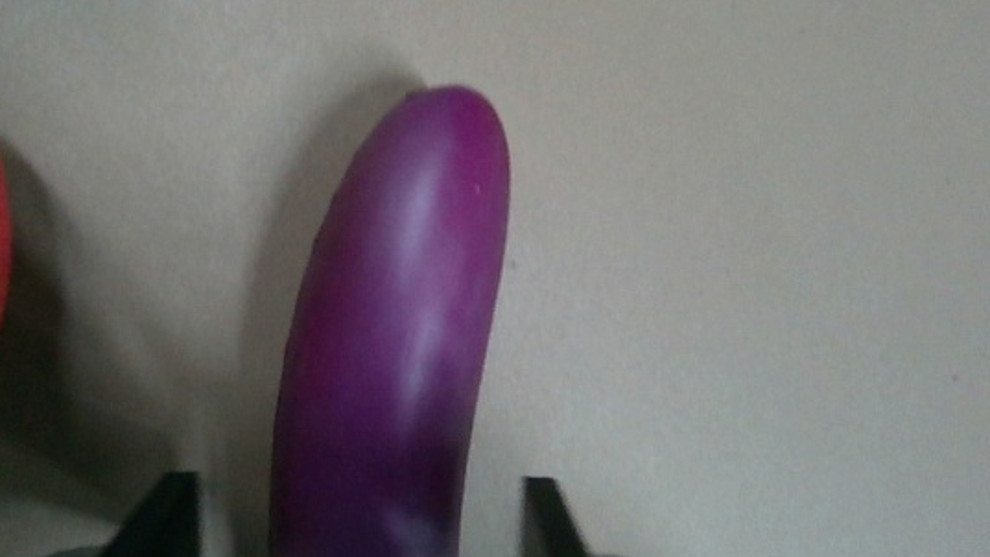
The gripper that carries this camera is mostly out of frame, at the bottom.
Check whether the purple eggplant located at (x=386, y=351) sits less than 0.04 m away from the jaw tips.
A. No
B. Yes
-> A.
